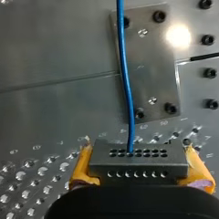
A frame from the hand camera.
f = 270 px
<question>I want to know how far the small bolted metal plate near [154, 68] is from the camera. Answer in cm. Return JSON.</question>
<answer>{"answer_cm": 24}</answer>
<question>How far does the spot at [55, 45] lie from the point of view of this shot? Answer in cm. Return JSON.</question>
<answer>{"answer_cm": 23}</answer>
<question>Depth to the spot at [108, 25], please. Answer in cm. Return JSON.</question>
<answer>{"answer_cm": 23}</answer>
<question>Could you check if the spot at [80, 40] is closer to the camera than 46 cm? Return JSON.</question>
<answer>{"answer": true}</answer>
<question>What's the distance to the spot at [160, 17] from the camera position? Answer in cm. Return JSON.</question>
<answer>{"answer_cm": 23}</answer>
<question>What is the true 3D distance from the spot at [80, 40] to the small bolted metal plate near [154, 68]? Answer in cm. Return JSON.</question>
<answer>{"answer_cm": 7}</answer>
